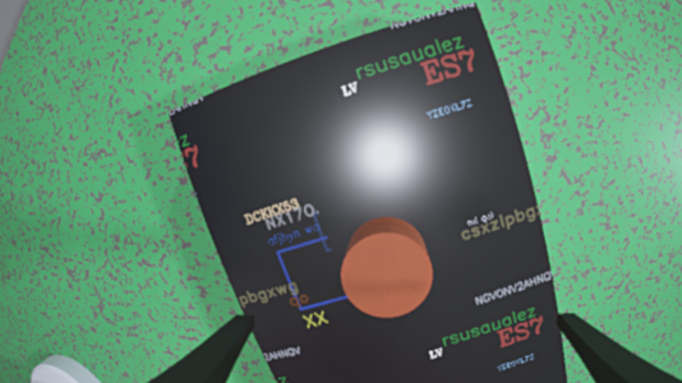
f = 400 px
What is the distance between the spot at (668, 318) and the cylinder at (386, 268), measured point to point, in inches? Reply in plain English.
Straight line: 8.7 inches.
Which is closer: the cylinder at (386, 268), the spot at (137, 137)? Reply in plain English.
Going with the cylinder at (386, 268).
Which one's further back, the spot at (668, 318) or the spot at (489, 206)? Reply in plain English.
I'd go with the spot at (668, 318).
How much distance lies between the spot at (585, 304) and the book at (362, 162), point to point, in inches? Reply in plain English.
It's about 6.5 inches.
At what distance from the camera does the book at (362, 162) appear, in inches? Reply in plain English.
It's roughly 6.9 inches from the lens.
What's the depth to the spot at (585, 304), in inches? Reply in plain English.
8.2 inches or so.
Quick one: the spot at (327, 129) or the spot at (185, 226), which is farther out from the camera? Reply in plain English.
The spot at (185, 226) is further away.
